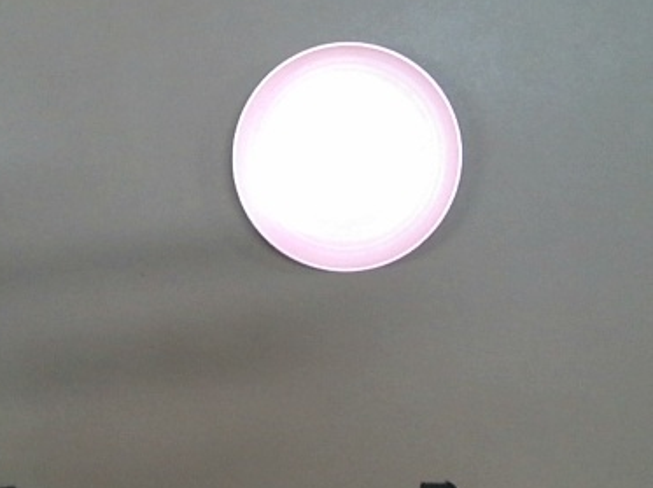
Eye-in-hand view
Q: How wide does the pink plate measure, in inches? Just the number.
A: 7.7
